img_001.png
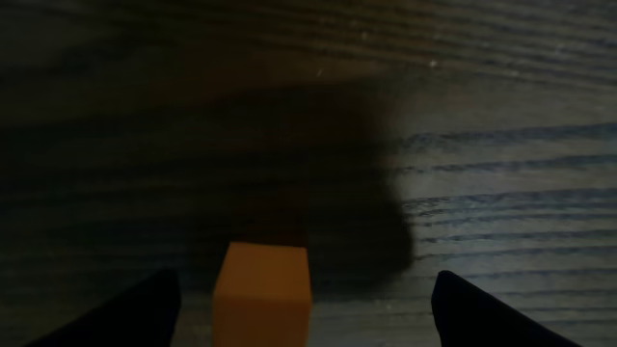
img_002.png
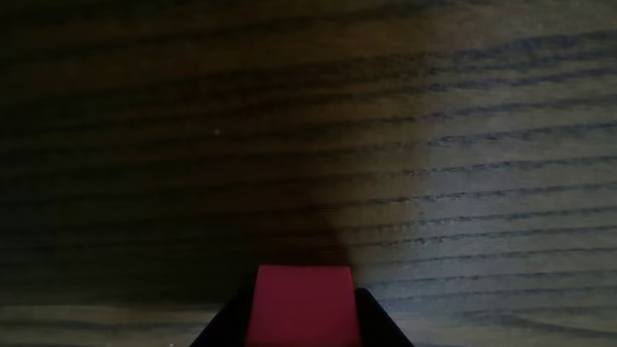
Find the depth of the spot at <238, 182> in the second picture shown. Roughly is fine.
9 cm.
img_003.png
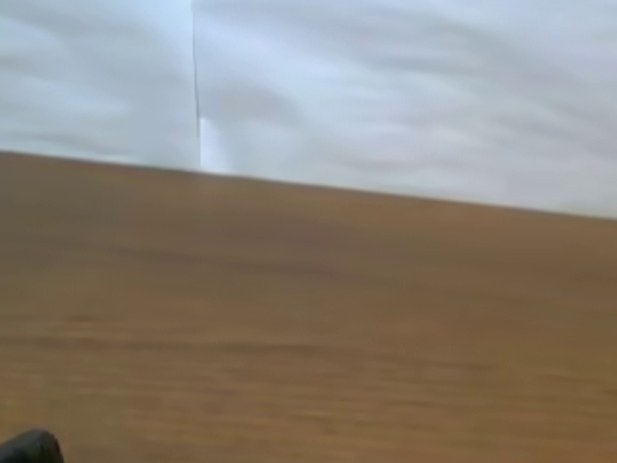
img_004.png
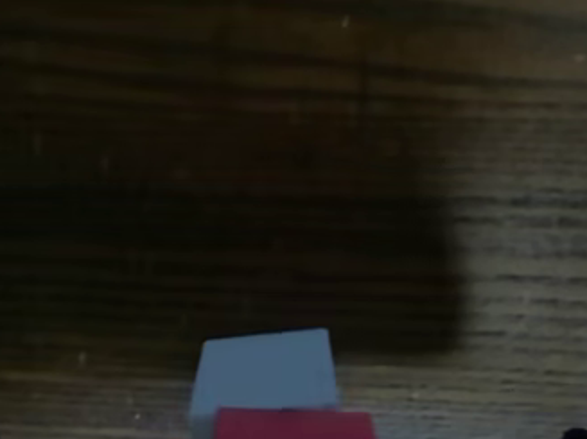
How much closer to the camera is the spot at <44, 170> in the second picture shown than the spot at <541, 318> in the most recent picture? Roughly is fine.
4 cm.
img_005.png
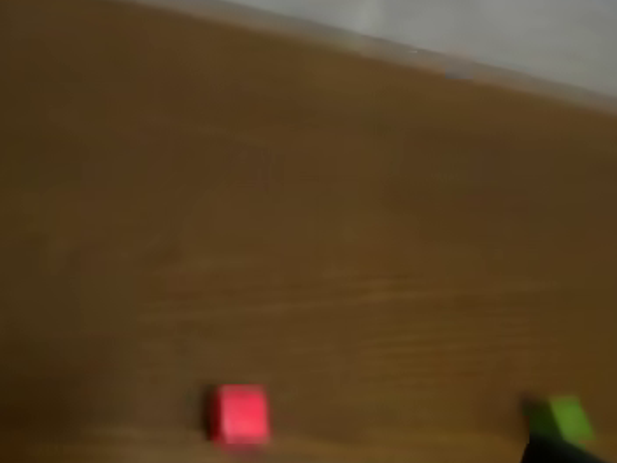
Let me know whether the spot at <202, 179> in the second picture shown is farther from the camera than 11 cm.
Nope.
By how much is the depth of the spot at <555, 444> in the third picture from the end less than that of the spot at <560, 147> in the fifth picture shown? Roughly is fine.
28 cm.
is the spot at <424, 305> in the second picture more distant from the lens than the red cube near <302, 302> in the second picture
Yep.
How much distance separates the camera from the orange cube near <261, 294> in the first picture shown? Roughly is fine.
8 cm.
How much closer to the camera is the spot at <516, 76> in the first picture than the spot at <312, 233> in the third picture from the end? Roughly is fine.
47 cm.
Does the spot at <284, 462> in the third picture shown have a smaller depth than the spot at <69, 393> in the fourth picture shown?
Nope.
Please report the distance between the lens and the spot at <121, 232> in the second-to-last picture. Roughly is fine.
11 cm.
